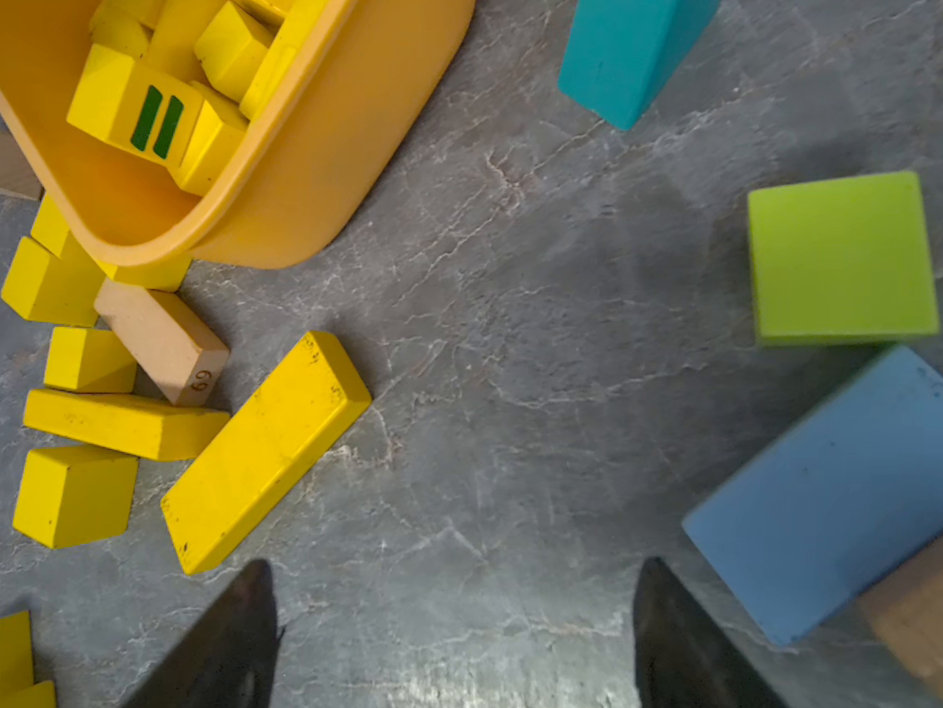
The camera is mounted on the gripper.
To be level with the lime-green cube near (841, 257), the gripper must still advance 4.0 cm.
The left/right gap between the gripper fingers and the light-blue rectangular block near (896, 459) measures 9.1 cm to the right.
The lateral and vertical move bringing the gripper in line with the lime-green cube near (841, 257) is 7.8 cm to the right and 4.1 cm up.
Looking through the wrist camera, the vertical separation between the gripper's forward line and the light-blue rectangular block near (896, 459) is 0.6 cm up.
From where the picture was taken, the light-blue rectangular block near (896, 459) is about 11.4 cm away.
